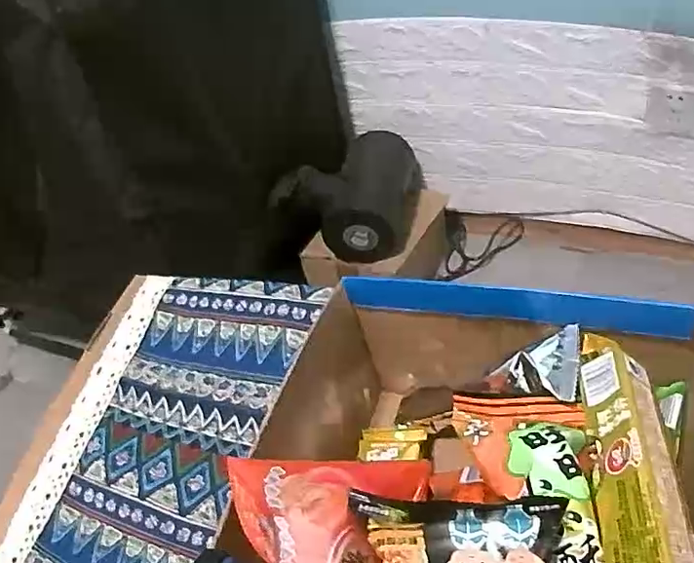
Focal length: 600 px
Q: Less than 43 inches from the camera: is that where the spot at pixel (x=318, y=291) is?
A: yes
Q: What is the depth value of the long yellow pack at (x=650, y=537)? Tell me briefly. Answer None if you can't see it.
A: Around 7.8 inches.
Q: Find the distance between the cardboard box at (x=314, y=391) and the camera. Tell me briefly. Answer None if you can't see it.
A: About 13.9 inches from the camera.
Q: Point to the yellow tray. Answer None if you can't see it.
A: None
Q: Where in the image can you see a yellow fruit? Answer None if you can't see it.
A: None
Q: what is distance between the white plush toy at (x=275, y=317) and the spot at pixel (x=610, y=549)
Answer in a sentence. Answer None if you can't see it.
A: None
